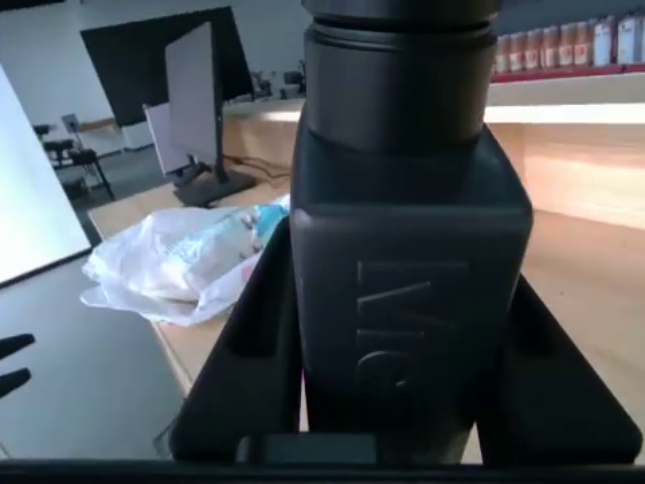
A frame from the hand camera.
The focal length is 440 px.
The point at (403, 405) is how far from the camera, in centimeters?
8.2 cm
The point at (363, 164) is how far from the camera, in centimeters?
6.8 cm
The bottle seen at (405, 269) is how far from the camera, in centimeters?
6.5 cm
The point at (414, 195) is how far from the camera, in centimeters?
6.2 cm
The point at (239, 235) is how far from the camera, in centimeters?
63.2 cm
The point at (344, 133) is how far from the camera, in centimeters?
7.0 cm
